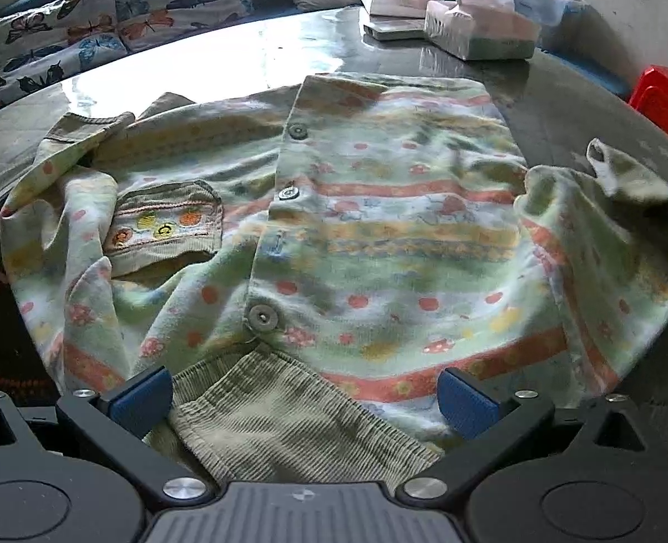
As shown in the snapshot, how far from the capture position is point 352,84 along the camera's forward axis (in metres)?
0.332

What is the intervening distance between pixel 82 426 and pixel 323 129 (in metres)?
0.268

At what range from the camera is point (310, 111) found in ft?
1.005

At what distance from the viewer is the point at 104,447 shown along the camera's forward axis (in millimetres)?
66

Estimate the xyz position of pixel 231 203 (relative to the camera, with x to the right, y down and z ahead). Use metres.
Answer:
(-0.063, -0.042, 0.247)

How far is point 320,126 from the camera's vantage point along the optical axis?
11.71 inches

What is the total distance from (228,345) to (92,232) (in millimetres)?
104

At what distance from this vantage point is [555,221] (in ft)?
0.661

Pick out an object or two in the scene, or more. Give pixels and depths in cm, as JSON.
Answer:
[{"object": "small patterned cardigan", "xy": [358, 235], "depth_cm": 22.3}, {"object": "round table", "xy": [203, 57], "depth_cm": 41.6}, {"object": "tissue box", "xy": [480, 30], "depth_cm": 38.8}]

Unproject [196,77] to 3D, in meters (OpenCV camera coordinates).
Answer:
(-0.140, -0.202, 0.379)

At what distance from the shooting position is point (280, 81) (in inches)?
14.40

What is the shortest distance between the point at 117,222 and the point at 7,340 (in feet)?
0.340

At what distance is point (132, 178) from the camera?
26.8 cm

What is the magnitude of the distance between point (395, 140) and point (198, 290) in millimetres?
190

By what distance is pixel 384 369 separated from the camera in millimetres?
173

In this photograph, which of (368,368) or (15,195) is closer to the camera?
(368,368)

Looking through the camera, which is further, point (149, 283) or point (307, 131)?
point (307, 131)
